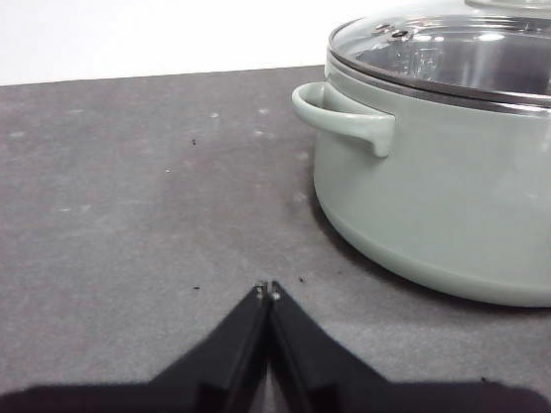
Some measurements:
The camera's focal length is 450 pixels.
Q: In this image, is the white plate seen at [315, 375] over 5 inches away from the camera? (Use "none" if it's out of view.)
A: none
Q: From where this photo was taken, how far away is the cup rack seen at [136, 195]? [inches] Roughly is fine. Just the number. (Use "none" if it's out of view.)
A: none
